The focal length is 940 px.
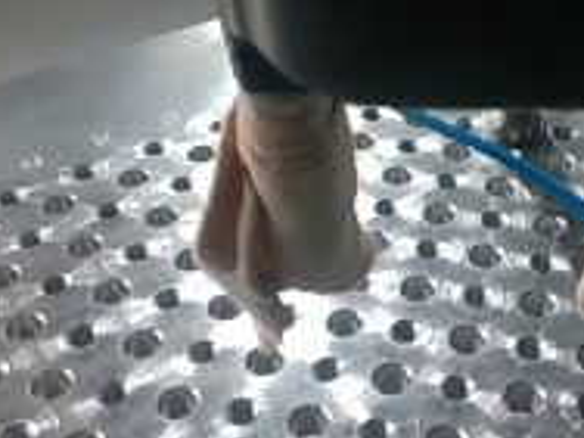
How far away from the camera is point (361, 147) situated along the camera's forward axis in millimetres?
270

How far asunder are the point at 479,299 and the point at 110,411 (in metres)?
0.085

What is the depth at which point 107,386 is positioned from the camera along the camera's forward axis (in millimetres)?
210

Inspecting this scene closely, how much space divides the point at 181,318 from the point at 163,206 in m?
0.043

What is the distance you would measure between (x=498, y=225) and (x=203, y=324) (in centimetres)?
7.8

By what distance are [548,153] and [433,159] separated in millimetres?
33

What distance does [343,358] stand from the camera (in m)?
0.208

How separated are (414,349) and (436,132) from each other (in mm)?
84

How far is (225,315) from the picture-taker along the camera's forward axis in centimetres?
22.5

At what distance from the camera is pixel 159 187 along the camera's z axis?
264 mm

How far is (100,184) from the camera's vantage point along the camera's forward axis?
267mm

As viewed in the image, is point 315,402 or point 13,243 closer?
point 315,402

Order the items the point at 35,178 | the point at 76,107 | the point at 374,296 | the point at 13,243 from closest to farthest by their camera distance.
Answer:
the point at 374,296
the point at 13,243
the point at 35,178
the point at 76,107

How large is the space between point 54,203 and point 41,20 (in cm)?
170.9

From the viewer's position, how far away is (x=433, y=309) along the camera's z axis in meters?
0.217

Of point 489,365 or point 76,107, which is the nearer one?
point 489,365

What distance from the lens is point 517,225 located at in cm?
23.7

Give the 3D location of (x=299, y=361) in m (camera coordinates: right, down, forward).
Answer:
(0.002, 0.031, 0.209)

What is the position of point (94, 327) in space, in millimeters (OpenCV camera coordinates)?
(-44, 25, 225)

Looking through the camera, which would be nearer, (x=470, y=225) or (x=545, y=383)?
(x=545, y=383)

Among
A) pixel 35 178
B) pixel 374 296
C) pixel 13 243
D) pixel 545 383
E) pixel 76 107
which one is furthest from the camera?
pixel 76 107

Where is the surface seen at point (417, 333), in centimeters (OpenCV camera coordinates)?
(2.8, 2.6, 21.1)

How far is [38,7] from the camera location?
75.60 inches
